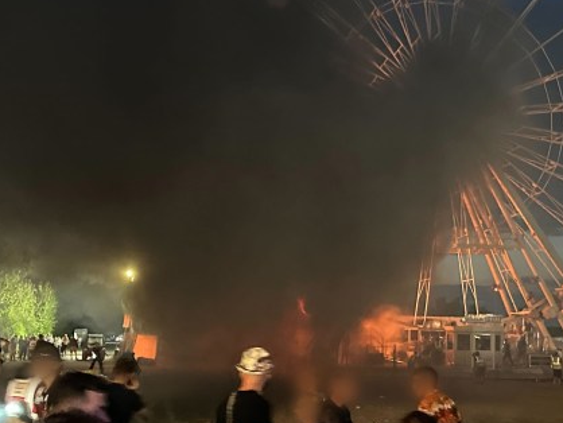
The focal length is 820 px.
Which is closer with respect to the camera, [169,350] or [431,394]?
[431,394]

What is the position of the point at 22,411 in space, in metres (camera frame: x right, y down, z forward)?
(-3.29, 2.60, 11.25)

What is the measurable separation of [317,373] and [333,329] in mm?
25943

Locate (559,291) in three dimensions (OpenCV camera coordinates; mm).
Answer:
(11747, 3431, 33485)

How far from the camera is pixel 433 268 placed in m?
33.4

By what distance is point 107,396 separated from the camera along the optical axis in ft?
17.1

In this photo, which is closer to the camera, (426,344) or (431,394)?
(431,394)

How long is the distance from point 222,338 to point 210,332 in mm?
652

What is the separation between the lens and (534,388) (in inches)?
977

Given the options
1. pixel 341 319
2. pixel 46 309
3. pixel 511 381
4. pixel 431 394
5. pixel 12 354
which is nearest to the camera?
pixel 431 394

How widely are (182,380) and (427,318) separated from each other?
54.1 feet

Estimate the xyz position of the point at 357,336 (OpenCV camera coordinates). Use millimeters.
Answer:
(3259, 5294, 34608)

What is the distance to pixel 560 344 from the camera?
37.1 m

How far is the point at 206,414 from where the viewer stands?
16945 millimetres

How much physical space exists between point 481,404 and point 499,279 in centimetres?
1435

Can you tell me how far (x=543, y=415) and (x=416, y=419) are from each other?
1465 centimetres

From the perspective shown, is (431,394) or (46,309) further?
(46,309)

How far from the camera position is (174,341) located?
34.7m

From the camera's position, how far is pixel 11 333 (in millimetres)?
75979

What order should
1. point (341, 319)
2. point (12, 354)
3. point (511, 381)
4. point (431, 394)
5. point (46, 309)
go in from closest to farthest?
point (431, 394) < point (511, 381) < point (341, 319) < point (12, 354) < point (46, 309)

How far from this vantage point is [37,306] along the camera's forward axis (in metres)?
80.9

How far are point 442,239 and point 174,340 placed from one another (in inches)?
462

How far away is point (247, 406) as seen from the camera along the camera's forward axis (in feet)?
15.4
